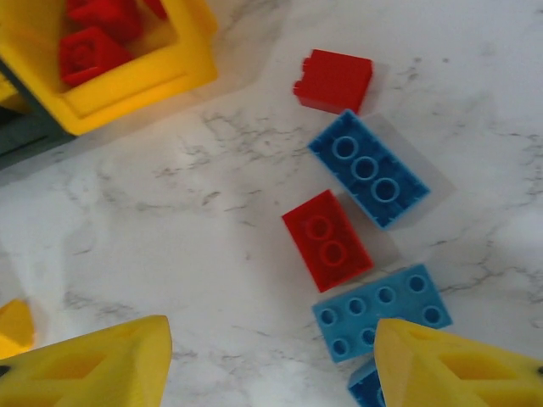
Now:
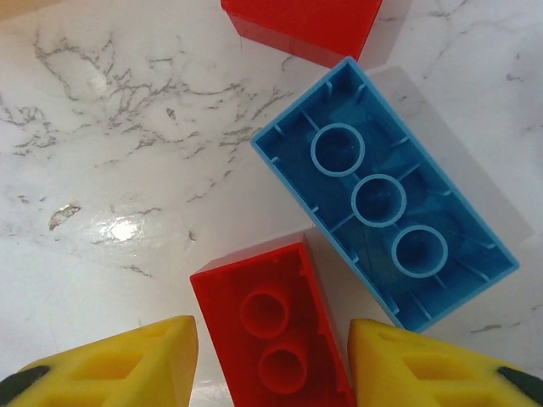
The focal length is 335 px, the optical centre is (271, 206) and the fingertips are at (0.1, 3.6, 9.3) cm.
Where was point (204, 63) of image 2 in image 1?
[284, 118]
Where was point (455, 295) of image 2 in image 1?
[404, 208]
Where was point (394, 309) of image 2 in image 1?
[374, 216]
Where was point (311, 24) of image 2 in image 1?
[332, 96]
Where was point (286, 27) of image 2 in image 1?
[321, 98]
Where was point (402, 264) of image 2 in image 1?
[379, 197]
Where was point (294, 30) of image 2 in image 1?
[325, 99]
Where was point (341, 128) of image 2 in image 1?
[346, 138]
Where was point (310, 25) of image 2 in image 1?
[331, 96]
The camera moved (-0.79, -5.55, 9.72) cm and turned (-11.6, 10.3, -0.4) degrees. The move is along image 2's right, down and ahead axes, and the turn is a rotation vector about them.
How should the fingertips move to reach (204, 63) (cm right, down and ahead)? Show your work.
In image 1: (284, 118)
Lens distortion: small
Corrected for the turn = (284, 118) rotated by (11.6, -10.3, 0.4) degrees = (223, 39)
Parallax in y = 39 − 63 = -24 px
Pixels from centre = 39 − 206 = -167 px
Depth = (focal length × move down − pixels from centre × move ahead) / parallax = (335 × (-5.55) − (-167) × 9.72) / (-24) = (-1859.25 − (-1623.24)) / (-24) = -236.01 / (-24) = 9.8 cm
Right of the camera = (x − centre x) × depth / focal length = (204 − 271) × 9.8 / 335 = -2.0 cm
Down from the camera = (y − centre y) × depth / focal length = (63 − 206) × 9.8 / 335 = -4.2 cm
Offset = (right, down, depth) − fingertips = (-2.0, -4.2, 9.8) − (0.1, 3.6, 9.3) = (-2.1, -7.8, 0.5) cm
Between the fingers? no
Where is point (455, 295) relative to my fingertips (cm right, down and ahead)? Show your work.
In image 1: (404, 208)
Lens distortion: small
Corrected for the turn = (404, 208) rotated by (11.6, -10.3, 0.4) degrees = (340, 142)
Parallax in y = 142 − 295 = -153 px
Pixels from centre = 142 − 206 = -64 px
Depth = (focal length × move down − pixels from centre × move ahead) / parallax = (335 × (-5.55) − (-64) × 9.72) / (-153) = (-1859.25 − (-622.08)) / (-153) = -1237.17 / (-153) = 8.1 cm
Right of the camera = (x − centre x) × depth / focal length = (455 − 271) × 8.1 / 335 = 4.4 cm
Down from the camera = (y − centre y) × depth / focal length = (295 − 206) × 8.1 / 335 = 2.2 cm
Offset = (right, down, depth) − fingertips = (4.4, 2.2, 8.1) − (0.1, 3.6, 9.3) = (4.3, -1.4, -1.2) cm
Between the fingers? maybe
